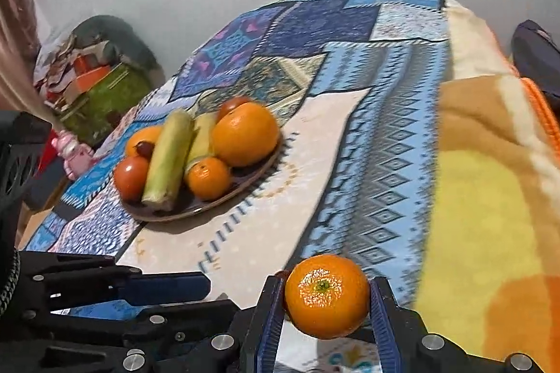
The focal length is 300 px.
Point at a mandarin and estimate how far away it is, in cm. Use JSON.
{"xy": [326, 295], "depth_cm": 10.4}
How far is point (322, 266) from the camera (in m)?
0.112
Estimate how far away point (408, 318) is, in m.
0.090
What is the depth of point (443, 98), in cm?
22.2
